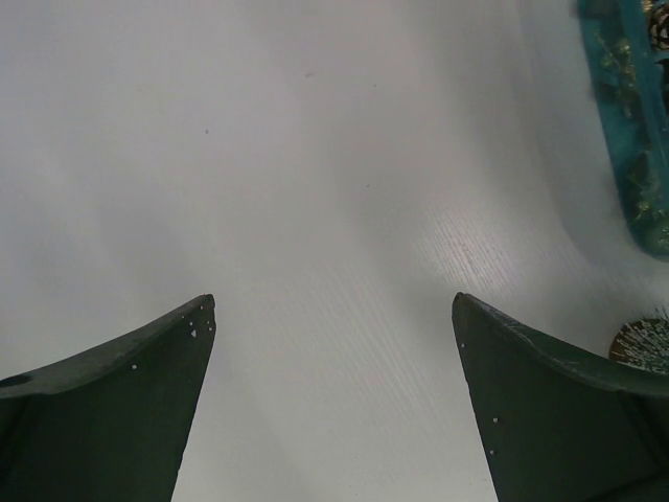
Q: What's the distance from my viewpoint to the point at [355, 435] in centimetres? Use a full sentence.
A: From the viewpoint of this photo, the point at [355, 435] is 36.4 cm away.
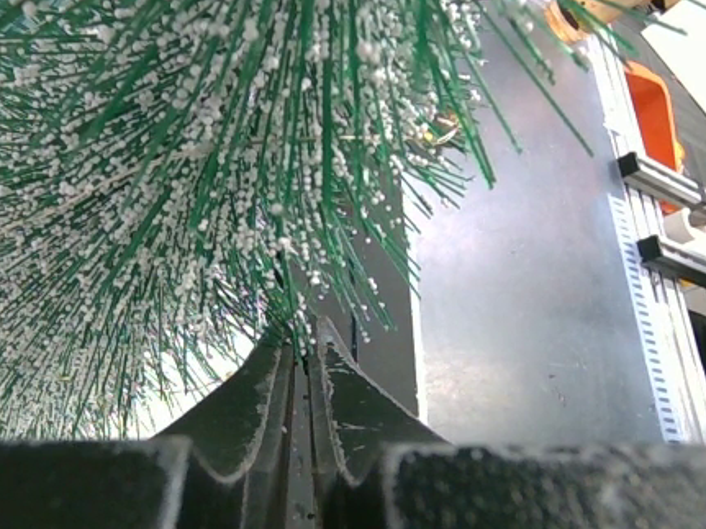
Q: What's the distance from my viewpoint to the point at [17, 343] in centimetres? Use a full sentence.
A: From the viewpoint of this photo, the point at [17, 343] is 15.7 cm away.
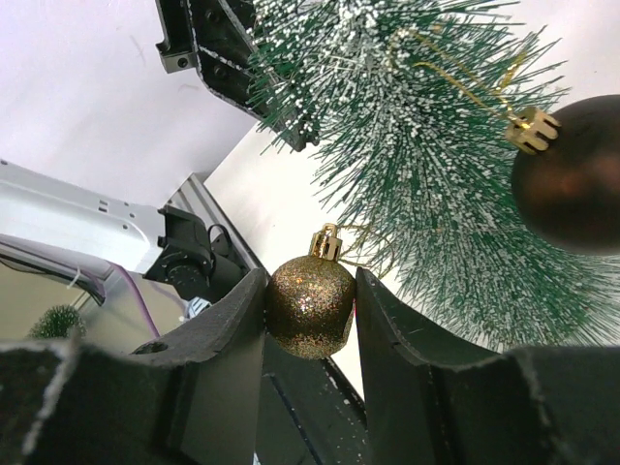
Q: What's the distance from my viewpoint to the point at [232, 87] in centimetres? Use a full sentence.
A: From the viewpoint of this photo, the point at [232, 87] is 21.3 cm away.
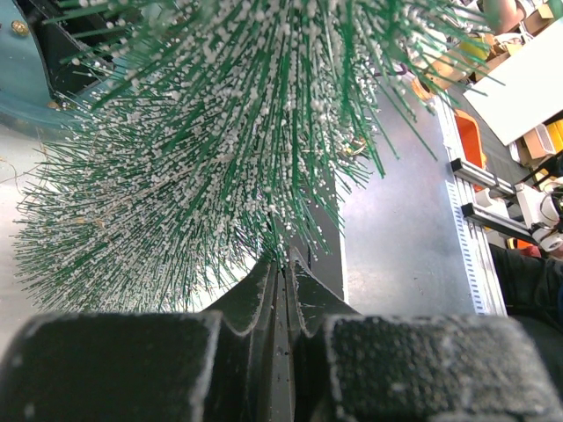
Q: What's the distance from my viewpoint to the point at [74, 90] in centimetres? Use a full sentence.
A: From the viewpoint of this photo, the point at [74, 90] is 31.7 cm away.
